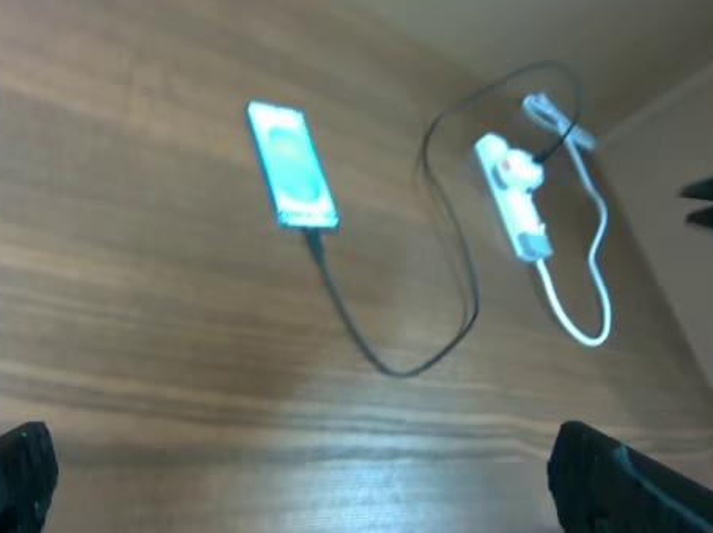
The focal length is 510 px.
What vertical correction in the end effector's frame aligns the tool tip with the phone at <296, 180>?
down by 0.070 m
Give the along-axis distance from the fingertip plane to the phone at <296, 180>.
0.416 m
